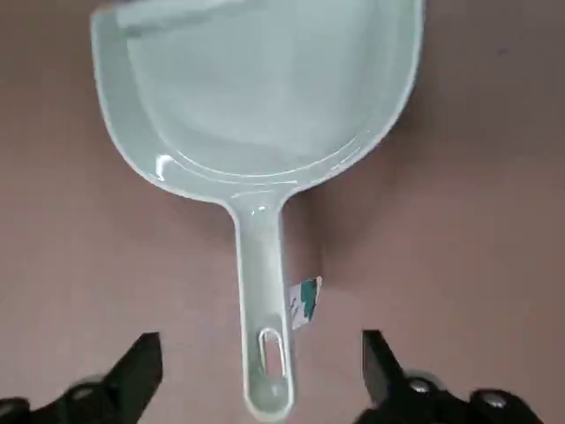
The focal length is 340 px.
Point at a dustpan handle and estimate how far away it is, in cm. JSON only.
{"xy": [263, 300], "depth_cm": 20.7}
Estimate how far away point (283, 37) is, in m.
0.26
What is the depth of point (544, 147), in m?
0.24
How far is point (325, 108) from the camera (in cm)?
25.7
